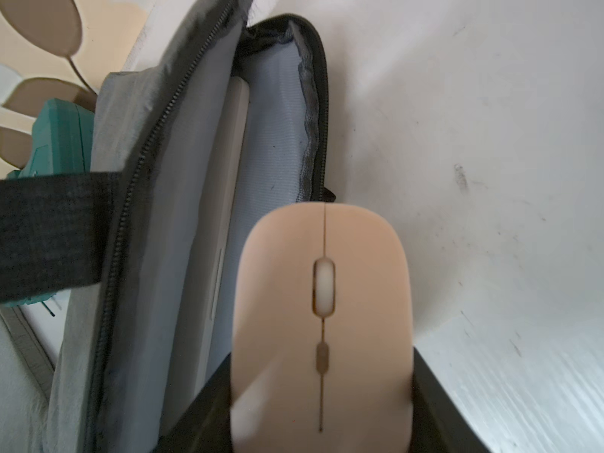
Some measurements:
Question: Looking at this photo, what's the depth of point (535, 282)?
Answer: 11.9 centimetres

Question: Based on this photo, what's the distance between point (26, 52) and point (470, 339)?
Answer: 55.2 centimetres

Question: Can you tell if point (601, 183) is closer to the camera than point (26, 52)? Return a boolean.
Answer: true

Question: So how far away from us is point (483, 119) in this picture?
Answer: 13.5 centimetres

Question: How far is point (544, 282) from where the picture was taken?
Answer: 11.8 centimetres

Question: If I'm looking through this camera, how far away is point (248, 430)?
Answer: 7.3 centimetres

Question: I want to know how far point (470, 339) is from the camera.
Answer: 13.1 centimetres

Question: What is the Euclidean distance between point (544, 282) and point (483, 119)?
Answer: 8.3 centimetres

